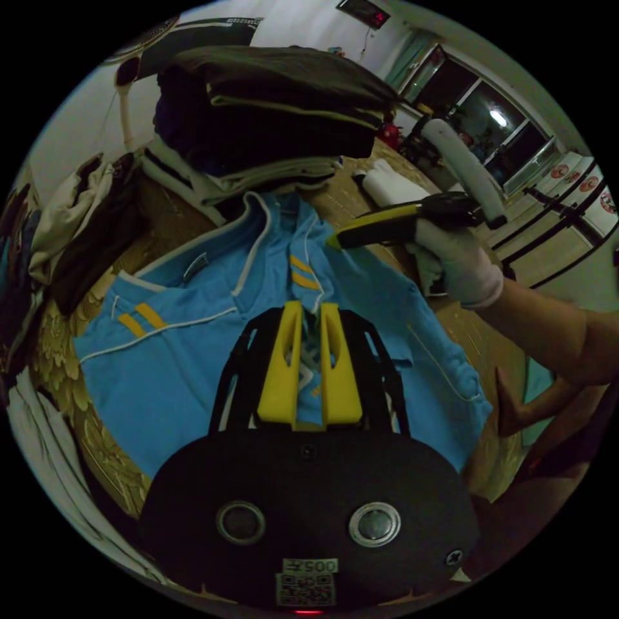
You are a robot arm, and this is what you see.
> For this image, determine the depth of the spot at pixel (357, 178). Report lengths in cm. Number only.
41
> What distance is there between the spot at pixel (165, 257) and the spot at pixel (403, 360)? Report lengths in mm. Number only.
355
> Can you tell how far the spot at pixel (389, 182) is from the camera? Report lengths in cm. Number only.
38
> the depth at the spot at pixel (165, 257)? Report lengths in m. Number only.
0.17
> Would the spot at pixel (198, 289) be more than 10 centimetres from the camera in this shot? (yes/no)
Yes.
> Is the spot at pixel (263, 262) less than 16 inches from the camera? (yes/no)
Yes.
